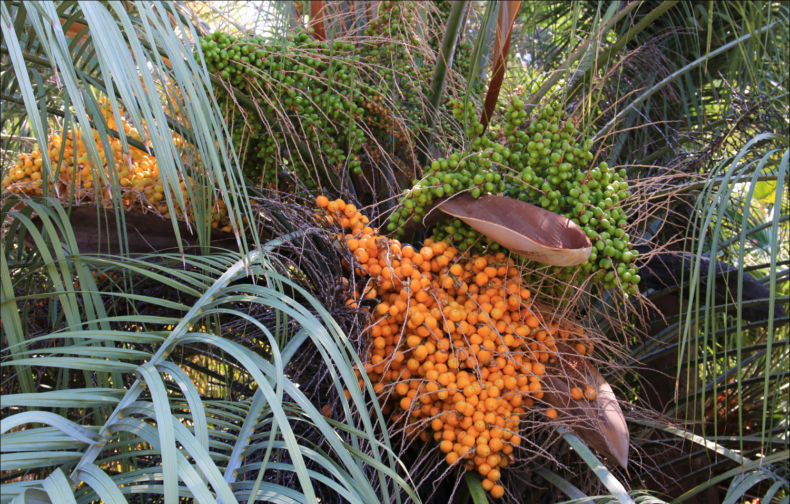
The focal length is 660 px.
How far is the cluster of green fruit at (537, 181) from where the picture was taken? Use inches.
43.9

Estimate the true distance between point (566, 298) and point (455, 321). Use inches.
8.6

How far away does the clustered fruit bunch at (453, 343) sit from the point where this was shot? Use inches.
44.1

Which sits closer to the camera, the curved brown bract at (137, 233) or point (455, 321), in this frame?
point (455, 321)

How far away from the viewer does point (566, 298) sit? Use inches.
47.0

